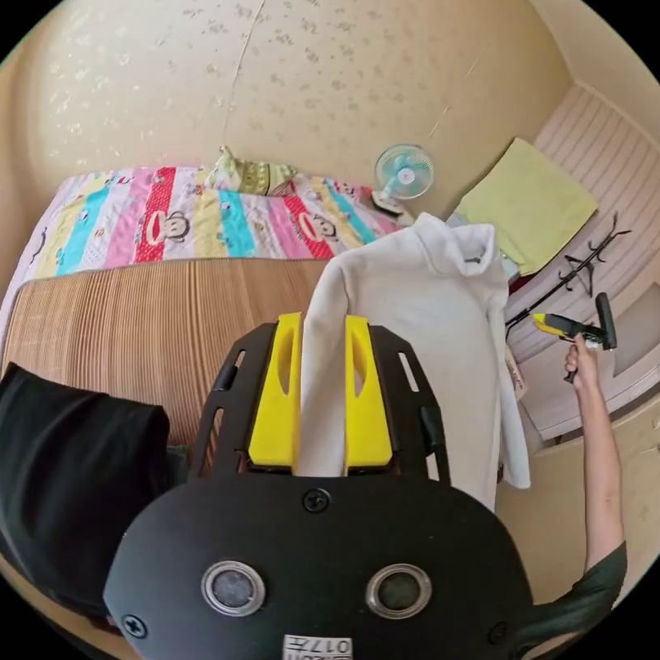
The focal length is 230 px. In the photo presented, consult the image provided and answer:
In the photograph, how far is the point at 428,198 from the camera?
180.9 cm

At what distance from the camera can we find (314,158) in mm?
1232

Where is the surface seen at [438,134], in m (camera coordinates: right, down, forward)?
(0.832, -1.474, 1.239)

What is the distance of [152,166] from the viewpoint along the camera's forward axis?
32.32 inches

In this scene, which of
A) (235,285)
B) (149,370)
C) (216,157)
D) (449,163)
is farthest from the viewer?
(449,163)

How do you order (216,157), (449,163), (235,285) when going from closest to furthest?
(235,285), (216,157), (449,163)

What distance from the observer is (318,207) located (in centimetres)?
113.9

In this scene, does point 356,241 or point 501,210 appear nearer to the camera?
point 356,241

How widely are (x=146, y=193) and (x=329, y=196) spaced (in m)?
1.011

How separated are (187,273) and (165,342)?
24.8cm

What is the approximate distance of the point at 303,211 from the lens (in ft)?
3.481

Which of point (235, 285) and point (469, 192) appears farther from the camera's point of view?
point (469, 192)

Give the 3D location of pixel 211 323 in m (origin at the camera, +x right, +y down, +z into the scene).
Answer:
(-0.323, -0.017, 0.576)

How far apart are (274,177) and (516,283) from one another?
2409 millimetres

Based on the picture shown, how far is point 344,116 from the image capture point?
1020mm

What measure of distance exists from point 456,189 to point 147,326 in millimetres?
2549

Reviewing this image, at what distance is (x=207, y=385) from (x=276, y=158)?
4.415 ft

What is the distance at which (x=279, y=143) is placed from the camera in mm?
1066

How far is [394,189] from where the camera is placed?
1299mm

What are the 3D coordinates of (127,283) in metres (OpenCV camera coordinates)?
(-0.611, -0.136, 0.519)

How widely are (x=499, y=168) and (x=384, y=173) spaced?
1.430 metres

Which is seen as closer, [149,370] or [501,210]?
[149,370]

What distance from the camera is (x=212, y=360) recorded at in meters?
0.527
